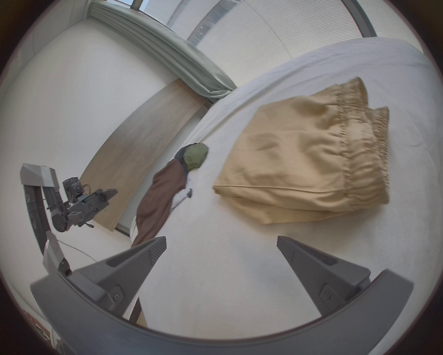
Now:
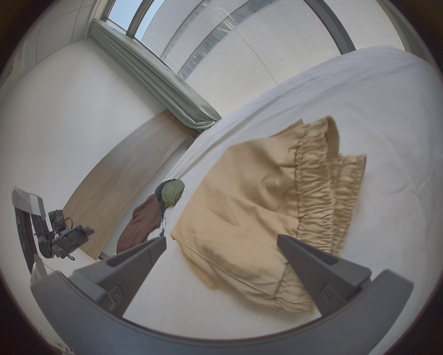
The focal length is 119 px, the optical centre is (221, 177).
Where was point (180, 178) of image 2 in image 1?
[202, 142]
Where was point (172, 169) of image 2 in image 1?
[189, 137]
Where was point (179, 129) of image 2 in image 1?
[192, 98]
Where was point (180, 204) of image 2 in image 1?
[209, 162]
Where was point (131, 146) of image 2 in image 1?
[144, 116]
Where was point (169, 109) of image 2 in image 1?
[181, 78]
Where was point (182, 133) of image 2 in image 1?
[195, 103]
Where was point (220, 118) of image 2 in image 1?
[235, 87]
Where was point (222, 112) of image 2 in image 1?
[237, 81]
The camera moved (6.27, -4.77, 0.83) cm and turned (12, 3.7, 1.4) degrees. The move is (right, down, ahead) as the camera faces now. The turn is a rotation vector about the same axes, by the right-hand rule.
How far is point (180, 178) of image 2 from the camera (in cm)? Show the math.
Same point in image 1: (202, 142)
Lens distortion: small
Corrected for the turn = (202, 142) rotated by (-12, -3.7, -1.4) degrees = (194, 168)
Shift in x = 194 - 180 = 14 px
Pixels from centre = 194 - 221 = -27 px
Depth = (focal length * move right - pixels from centre * move ahead) / shift = (119 * 6.27 - (-27) * 0.83) / 14 = (746.13 - (-22.41)) / 14 = 768.54 / 14 = 54.9 cm
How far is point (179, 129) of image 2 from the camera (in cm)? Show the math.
Same point in image 1: (192, 98)
Lens distortion: too large to triangulate
Depth: about 116.2 cm
